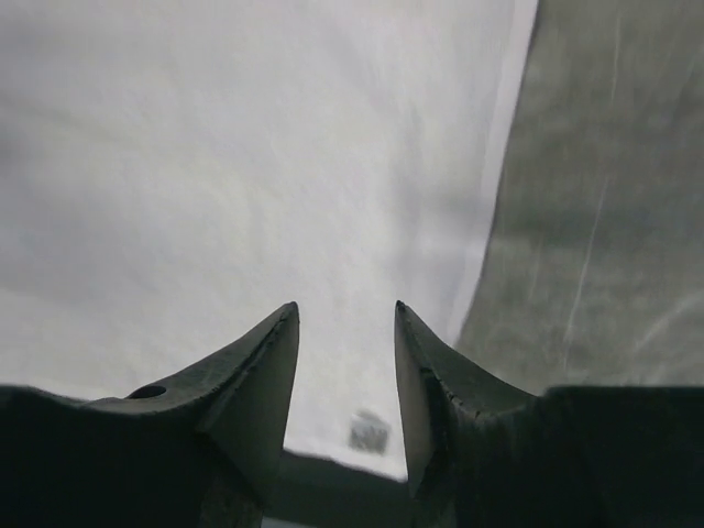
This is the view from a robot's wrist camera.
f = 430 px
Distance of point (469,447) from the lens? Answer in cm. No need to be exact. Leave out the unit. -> 5
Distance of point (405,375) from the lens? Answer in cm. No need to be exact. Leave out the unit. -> 11
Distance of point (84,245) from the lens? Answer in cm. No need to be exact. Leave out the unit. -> 26
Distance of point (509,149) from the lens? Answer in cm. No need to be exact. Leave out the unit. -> 19
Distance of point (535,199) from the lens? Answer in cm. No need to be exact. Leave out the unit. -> 20
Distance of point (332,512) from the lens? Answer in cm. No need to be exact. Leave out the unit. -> 32
